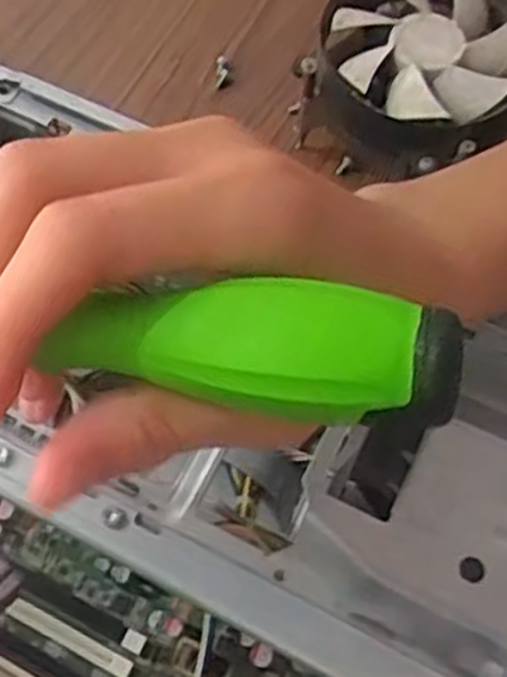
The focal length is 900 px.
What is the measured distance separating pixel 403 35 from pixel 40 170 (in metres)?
0.26

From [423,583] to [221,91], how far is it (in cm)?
27.5

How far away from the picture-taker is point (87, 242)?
178 millimetres

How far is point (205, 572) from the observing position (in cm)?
27.1

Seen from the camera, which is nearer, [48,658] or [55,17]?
[48,658]

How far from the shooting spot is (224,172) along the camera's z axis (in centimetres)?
19.0

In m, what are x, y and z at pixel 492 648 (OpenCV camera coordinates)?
(0.074, 0.095, 0.288)

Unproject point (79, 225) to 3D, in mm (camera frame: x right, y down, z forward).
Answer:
(-35, -23, 177)

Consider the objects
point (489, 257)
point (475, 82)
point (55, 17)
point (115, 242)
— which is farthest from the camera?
point (55, 17)

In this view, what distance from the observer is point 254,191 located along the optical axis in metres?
0.19

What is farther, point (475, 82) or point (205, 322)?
point (475, 82)

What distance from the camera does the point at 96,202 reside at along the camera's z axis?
0.587 feet

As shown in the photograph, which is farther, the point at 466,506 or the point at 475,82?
the point at 475,82

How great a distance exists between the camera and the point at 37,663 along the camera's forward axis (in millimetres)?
332

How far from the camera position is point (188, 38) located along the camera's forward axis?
470 mm

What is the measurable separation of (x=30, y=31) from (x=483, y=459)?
32.7 centimetres

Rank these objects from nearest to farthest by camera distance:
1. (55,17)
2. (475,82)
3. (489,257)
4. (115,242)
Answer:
(115,242) → (489,257) → (475,82) → (55,17)

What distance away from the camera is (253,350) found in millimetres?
181

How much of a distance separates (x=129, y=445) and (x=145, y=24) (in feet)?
1.10

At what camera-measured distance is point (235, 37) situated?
476 mm

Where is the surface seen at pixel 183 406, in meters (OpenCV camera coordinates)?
(-0.015, 0.015, 0.197)

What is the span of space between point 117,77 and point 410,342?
0.34 meters

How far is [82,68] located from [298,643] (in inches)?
12.57
